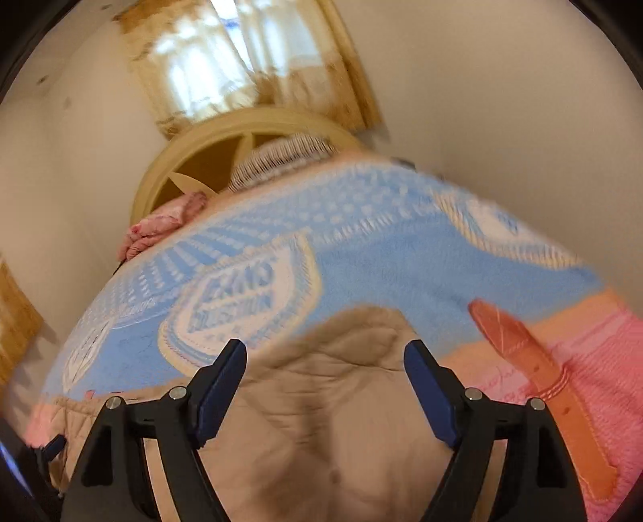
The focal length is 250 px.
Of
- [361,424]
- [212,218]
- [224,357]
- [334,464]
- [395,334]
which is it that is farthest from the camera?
[212,218]

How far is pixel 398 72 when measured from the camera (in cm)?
122.8

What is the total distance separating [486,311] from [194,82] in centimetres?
191.5

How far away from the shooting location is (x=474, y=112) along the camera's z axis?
3.248ft

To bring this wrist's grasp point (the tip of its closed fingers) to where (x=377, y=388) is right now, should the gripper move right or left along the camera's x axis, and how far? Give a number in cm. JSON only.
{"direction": "right", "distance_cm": 4.3}

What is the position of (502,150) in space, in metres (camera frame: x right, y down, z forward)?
(0.958, -0.685, 0.956)

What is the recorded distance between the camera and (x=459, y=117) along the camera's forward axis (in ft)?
3.726

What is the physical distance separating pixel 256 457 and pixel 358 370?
0.406 ft

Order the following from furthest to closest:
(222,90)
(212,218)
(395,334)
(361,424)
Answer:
(222,90) > (212,218) > (395,334) > (361,424)

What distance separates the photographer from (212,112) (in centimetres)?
125.6

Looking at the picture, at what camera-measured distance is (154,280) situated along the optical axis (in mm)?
639

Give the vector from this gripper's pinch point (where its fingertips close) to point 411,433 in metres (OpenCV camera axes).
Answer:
(0.063, 0.080, 0.021)

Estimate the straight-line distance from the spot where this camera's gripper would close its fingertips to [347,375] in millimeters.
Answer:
100

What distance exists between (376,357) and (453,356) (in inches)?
2.88

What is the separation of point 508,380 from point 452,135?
1.720 meters

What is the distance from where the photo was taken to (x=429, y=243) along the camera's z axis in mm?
354

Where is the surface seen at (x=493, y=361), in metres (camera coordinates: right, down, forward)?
(0.152, 0.077, 0.177)

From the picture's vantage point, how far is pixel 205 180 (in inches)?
56.91

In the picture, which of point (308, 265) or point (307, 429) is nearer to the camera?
point (307, 429)

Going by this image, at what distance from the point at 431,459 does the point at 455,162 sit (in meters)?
1.851

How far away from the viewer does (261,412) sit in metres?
0.204

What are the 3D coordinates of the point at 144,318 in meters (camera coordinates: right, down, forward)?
(-0.422, 0.098, 0.462)

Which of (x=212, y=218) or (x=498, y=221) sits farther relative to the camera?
(x=212, y=218)

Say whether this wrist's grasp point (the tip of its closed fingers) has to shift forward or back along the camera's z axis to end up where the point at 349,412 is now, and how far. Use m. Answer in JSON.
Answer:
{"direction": "forward", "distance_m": 0.055}

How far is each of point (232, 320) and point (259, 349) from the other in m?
0.093

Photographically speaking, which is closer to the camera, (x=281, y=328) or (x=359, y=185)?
(x=281, y=328)

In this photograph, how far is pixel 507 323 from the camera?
0.653 ft
